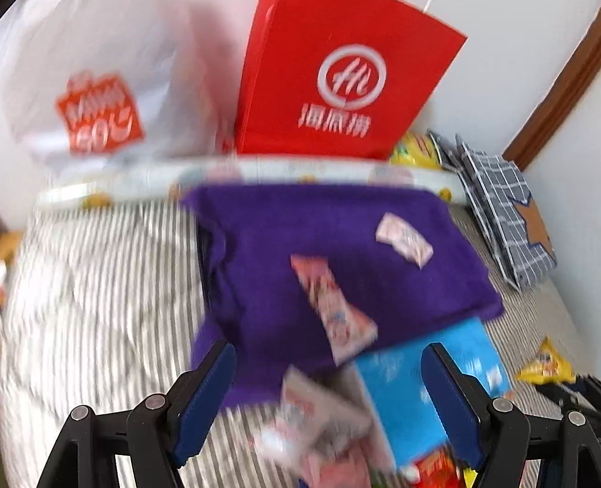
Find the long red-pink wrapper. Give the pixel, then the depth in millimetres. (332,307), 228 mm
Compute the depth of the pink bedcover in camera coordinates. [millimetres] no pink bedcover in this image
